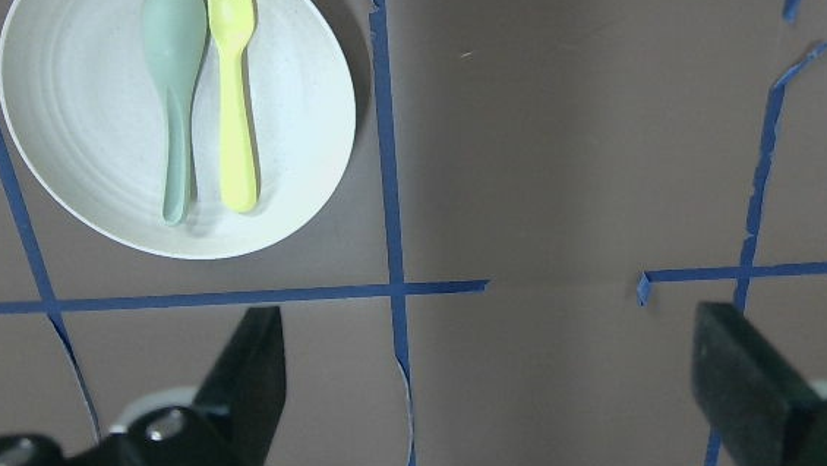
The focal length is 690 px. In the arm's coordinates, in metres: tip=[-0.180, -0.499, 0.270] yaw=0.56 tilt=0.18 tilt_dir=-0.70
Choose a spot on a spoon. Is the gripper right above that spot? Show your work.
Spoon: at (173, 5)
Spot straight below the gripper: (441, 55)
Offset right in the picture ≈ -0.150 m
Offset up in the picture ≈ 0.034 m
Picture right, in the arm's axes = (cos(yaw), sin(yaw)) = (cos(0.56), sin(0.56)) = (0.847, 0.531)
Picture up, in the arm's axes = (-sin(yaw), cos(yaw)) = (-0.531, 0.847)
Move = offset right · picture right + offset up · picture up = -0.150 · (0.847, 0.531) + 0.034 · (-0.531, 0.847) = (-0.145, -0.051) m
New position = tip + move = (-0.180, -0.499) + (-0.145, -0.051) = (-0.325, -0.550) m
Distance to move = √((-0.145)² + (-0.051)²) = 0.154 m
Lined up (within 0.02 m)? 0.154 ≥ 0.02, so no
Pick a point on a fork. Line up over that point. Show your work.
Fork: at (231, 19)
Spot straight below the gripper: (441, 55)
Offset right in the picture ≈ -0.116 m
Offset up in the picture ≈ 0.027 m
Picture right, in the arm's axes = (cos(yaw), sin(yaw)) = (cos(0.56), sin(0.56)) = (0.847, 0.531)
Picture up, in the arm's axes = (-sin(yaw), cos(yaw)) = (-0.531, 0.847)
Move = offset right · picture right + offset up · picture up = -0.116 · (0.847, 0.531) + 0.027 · (-0.531, 0.847) = (-0.113, -0.039) m
New position = tip + move = (-0.180, -0.499) + (-0.113, -0.039) = (-0.293, -0.538) m
Distance to move = √((-0.113)² + (-0.039)²) = 0.120 m
Lined up before the move (within 0.02 m)? 0.120 ≥ 0.02, so no
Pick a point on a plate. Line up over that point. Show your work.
Plate: at (79, 103)
Spot straight below the gripper: (441, 55)
Offset right in the picture ≈ -0.217 m
Offset up in the picture ≈ -0.023 m
Picture right, in the arm's axes = (cos(yaw), sin(yaw)) = (cos(0.56), sin(0.56)) = (0.847, 0.531)
Picture up, in the arm's axes = (-sin(yaw), cos(yaw)) = (-0.531, 0.847)
Move = offset right · picture right + offset up · picture up = -0.217 · (0.847, 0.531) + (-0.023) · (-0.531, 0.847) = (-0.172, -0.135) m
New position = tip + move = (-0.180, -0.499) + (-0.172, -0.135) = (-0.352, -0.634) m
Distance to move = √((-0.172)² + (-0.135)²) = 0.219 m
Lined up before the move (within 0.02 m)? 0.219 ≥ 0.02, so no
